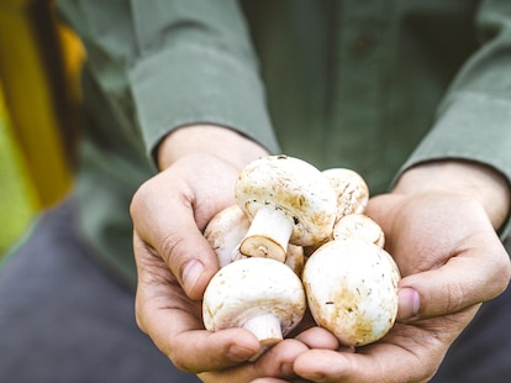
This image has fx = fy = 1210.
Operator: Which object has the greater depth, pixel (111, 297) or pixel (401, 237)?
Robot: pixel (111, 297)
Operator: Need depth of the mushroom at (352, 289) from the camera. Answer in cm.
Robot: 61.4
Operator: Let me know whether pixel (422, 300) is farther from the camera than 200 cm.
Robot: No.
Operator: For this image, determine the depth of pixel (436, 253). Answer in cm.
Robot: 64.9
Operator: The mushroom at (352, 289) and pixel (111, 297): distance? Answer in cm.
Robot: 29.4
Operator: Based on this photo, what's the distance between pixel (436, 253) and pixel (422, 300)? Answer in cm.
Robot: 4.8
